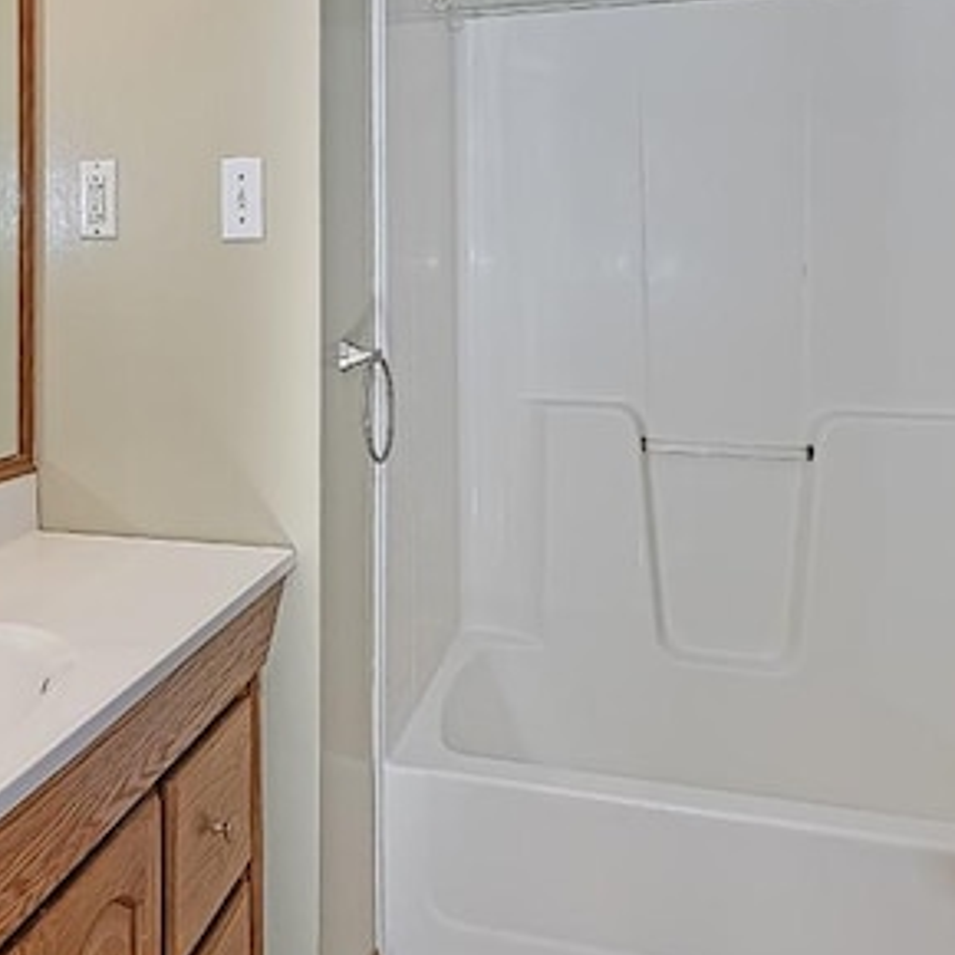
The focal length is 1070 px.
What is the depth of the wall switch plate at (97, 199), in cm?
160.0
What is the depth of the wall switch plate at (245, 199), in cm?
150.9
